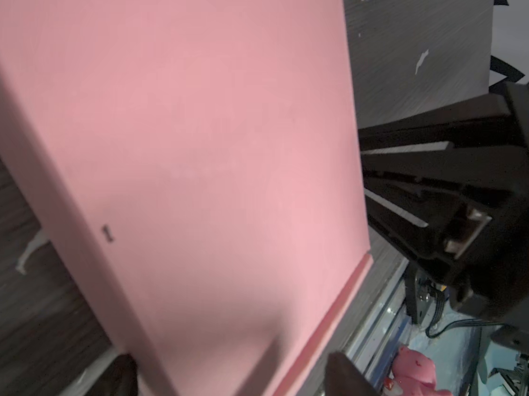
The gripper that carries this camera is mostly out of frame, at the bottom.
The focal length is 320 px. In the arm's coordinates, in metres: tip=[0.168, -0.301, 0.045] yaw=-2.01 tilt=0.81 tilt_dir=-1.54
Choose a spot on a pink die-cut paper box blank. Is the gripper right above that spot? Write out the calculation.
Pink die-cut paper box blank: pixel (142, 49)
Where the gripper would land: (225, 375)
Gap right in the picture ≈ -0.024 m
Gap up in the picture ≈ 0.082 m
Picture right, in the arm's axes = (cos(yaw), sin(yaw)) = (cos(-2.01), sin(-2.01)) = (-0.425, -0.905)
Picture up, in the arm's axes = (-sin(yaw), cos(yaw)) = (0.905, -0.425)
Move = gap right × picture right + gap up × picture up = -0.024 × (-0.425, -0.905) + 0.082 × (0.905, -0.425) = (0.084, -0.013) m
Target = tip + move = (0.168, -0.301) + (0.084, -0.013) = (0.252, -0.314) m
Distance to move = √(0.084² + (-0.013)²) = 0.085 m
Lined up (within 0.02 m)? 0.085 ≥ 0.02, so no
